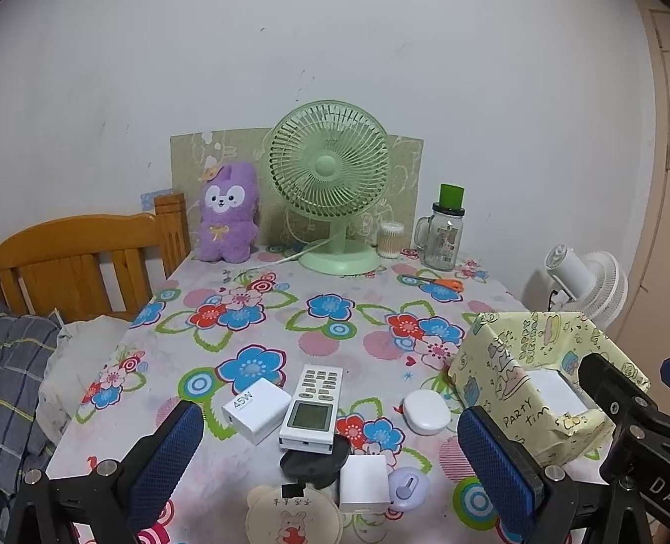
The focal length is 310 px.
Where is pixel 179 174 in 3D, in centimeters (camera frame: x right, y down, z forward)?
(-36.6, -24.5, 64.3)

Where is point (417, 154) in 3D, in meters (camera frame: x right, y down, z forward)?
(0.197, -0.288, 0.686)

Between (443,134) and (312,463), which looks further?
(443,134)

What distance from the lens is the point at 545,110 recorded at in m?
0.636

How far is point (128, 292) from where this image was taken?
0.705 m

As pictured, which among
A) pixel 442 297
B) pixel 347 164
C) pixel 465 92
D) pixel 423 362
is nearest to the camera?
pixel 423 362

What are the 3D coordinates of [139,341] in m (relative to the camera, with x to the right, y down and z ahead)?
(-0.278, 0.090, 0.362)

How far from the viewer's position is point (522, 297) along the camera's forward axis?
0.879 metres

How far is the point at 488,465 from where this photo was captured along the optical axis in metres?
0.072

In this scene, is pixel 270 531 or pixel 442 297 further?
pixel 442 297

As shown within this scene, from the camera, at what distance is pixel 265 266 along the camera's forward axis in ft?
2.011

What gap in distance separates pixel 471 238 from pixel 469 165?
20.1cm

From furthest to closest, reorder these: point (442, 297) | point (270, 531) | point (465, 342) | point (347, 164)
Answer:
point (442, 297)
point (347, 164)
point (465, 342)
point (270, 531)

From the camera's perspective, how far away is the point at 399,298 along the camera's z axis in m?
0.519

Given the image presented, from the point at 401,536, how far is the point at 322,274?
0.473 m

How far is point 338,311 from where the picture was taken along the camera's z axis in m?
0.470

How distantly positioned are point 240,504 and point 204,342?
0.769 feet

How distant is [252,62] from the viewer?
0.559 m

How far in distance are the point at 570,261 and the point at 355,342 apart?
2.203 feet

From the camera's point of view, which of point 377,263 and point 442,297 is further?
point 377,263

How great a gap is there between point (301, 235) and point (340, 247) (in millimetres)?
142

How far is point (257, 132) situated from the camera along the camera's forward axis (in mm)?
630

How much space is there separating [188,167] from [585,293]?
1087 millimetres
